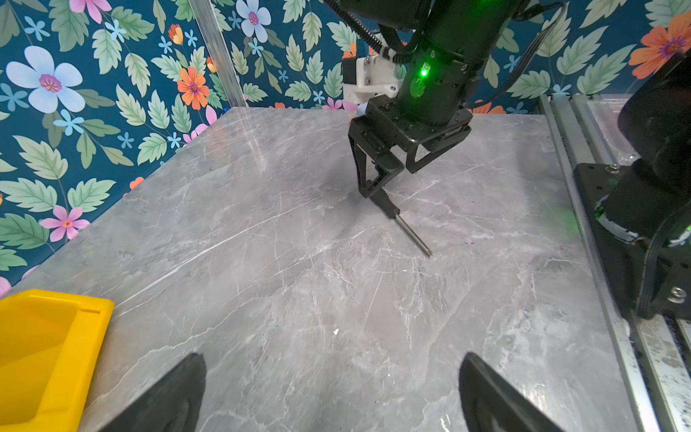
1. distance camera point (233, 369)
About 253 mm
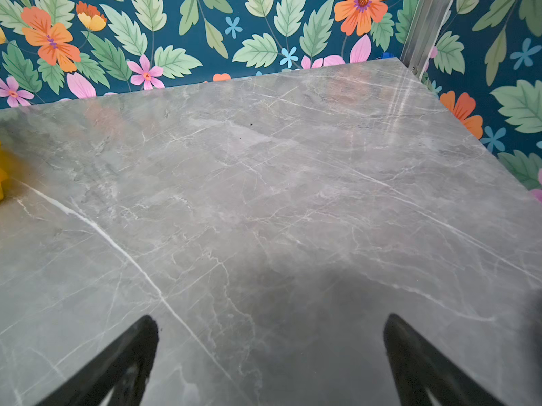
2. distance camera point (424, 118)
About 286 mm
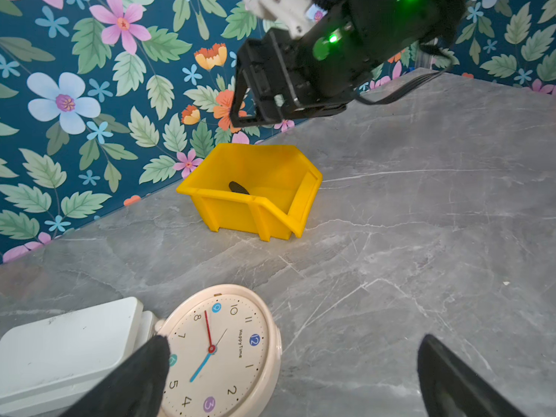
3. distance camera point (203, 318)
About 283 mm
